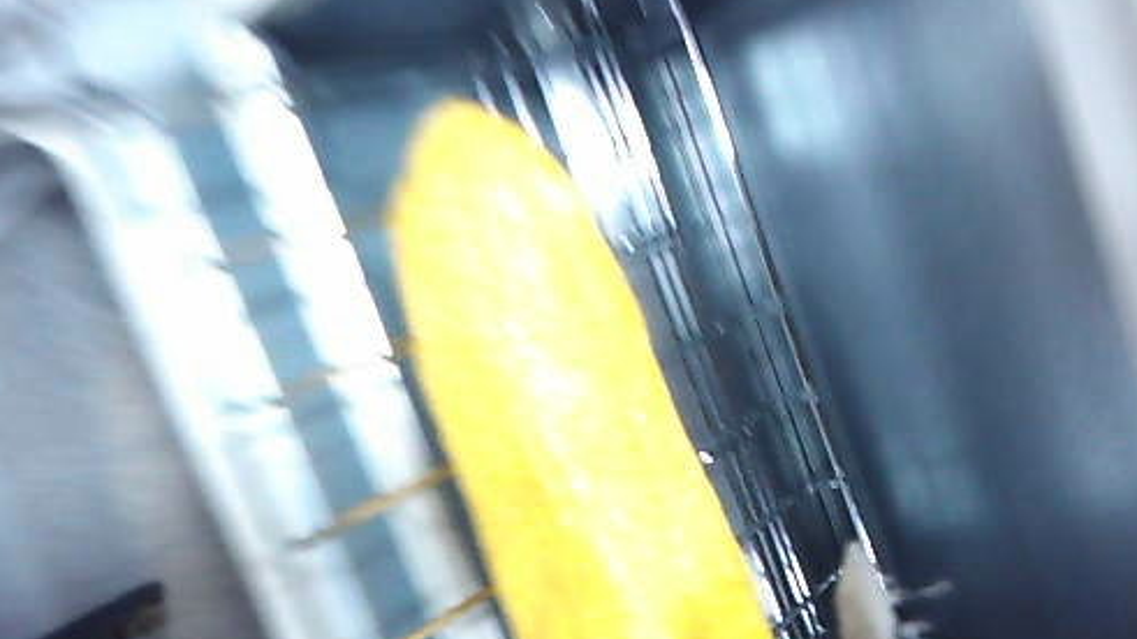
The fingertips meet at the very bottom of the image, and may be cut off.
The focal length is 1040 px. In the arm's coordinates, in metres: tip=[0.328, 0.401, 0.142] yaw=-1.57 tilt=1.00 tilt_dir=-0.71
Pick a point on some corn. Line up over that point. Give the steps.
Corn: pixel (577, 554)
Where the gripper would land: (515, 612)
Offset right in the image ≈ 0.034 m
Offset up in the image ≈ 0.015 m
Image right, in the arm's axes = (cos(yaw), sin(yaw)) = (cos(-1.57), sin(-1.57)) = (0.001, -1.000)
Image up, in the arm's axes = (-sin(yaw), cos(yaw)) = (1.000, 0.001)
Move = offset right · image right + offset up · image up = 0.034 · (0.001, -1.000) + 0.015 · (1.000, 0.001) = (0.015, -0.034) m
New position = tip + move = (0.328, 0.401) + (0.015, -0.034) = (0.343, 0.367) m
Distance to move = √(0.015² + (-0.034)²) = 0.037 m
Lined up already (within 0.02 m)? 0.037 ≥ 0.02, so no
